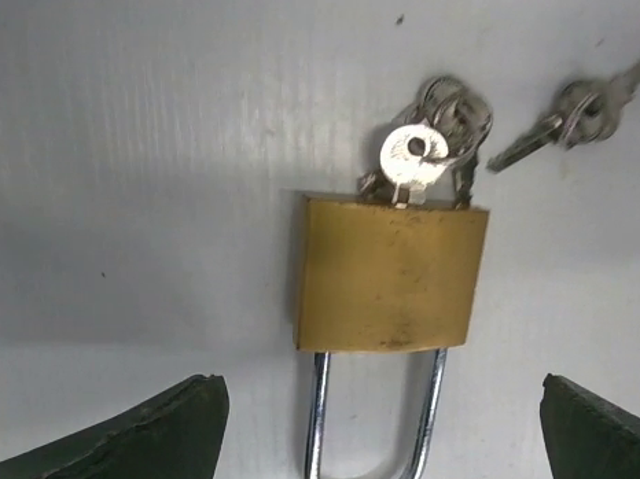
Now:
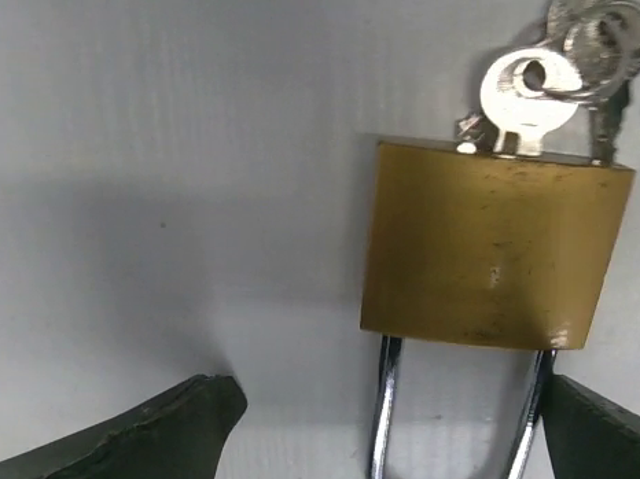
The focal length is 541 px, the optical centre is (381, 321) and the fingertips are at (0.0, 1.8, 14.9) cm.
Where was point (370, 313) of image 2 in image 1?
[304, 335]
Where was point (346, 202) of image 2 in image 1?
[276, 245]
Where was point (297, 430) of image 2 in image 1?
[232, 447]
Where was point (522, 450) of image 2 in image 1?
[426, 435]
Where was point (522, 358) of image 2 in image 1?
[418, 358]
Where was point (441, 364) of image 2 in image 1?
[355, 371]
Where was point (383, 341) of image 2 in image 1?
[316, 357]
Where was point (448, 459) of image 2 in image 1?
[362, 451]
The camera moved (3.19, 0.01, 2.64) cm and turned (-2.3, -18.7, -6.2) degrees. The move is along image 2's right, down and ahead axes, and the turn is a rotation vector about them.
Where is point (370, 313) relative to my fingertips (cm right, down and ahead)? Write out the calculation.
Same point in image 1: (304, 335)
Lens distortion: small
Corrected for the turn = (304, 335) rotated by (2.3, 18.7, 6.2) degrees = (482, 314)
Disparity in x = 482 − 370 = 112 px
Pixels from centre = 482 − 381 = 101 px
Depth = (focal length × move right − pixels from centre × move ahead) ÷ disparity = (541 × 3.19 − 101 × 2.64) ÷ 112 = (1725.79 − 266.64) ÷ 112 = 1459.15 ÷ 112 = 13.0 cm
Right of the camera = (x − centre x) × depth ÷ focal length = (370 − 381) × 13.0 ÷ 541 = -0.3 cm
Down from the camera = (y − centre y) × depth ÷ focal length = (313 − 321) × 13.0 ÷ 541 = -0.2 cm
From the fingertips = (right, down, depth) − fingertips = (-0.3, -0.2, 13.0) − (0.0, 1.8, 14.9) = (-0.3, -2.0, -1.9) cm
Is that point where the fingertips would close? no
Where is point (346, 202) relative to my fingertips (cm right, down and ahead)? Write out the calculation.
Same point in image 1: (276, 245)
Lens distortion: small
Corrected for the turn = (276, 245) rotated by (2.3, 18.7, 6.2) degrees = (464, 222)
Disparity in x = 464 − 346 = 118 px
Pixels from centre = 464 − 381 = 83 px
Depth = (focal length × move right − pixels from centre × move ahead) ÷ disparity = (541 × 3.19 − 83 × 2.64) ÷ 118 = (1725.79 − 219.12) ÷ 118 = 1506.67 ÷ 118 = 12.8 cm
Right of the camera = (x − centre x) × depth ÷ focal length = (346 − 381) × 12.8 ÷ 541 = -0.8 cm
Down from the camera = (y − centre y) × depth ÷ focal length = (202 − 321) × 12.8 ÷ 541 = -2.8 cm
From the fingertips = (right, down, depth) − fingertips = (-0.8, -2.8, 12.8) − (0.0, 1.8, 14.9) = (-0.8, -4.6, -2.1) cm
Is that point where the fingertips would close? no
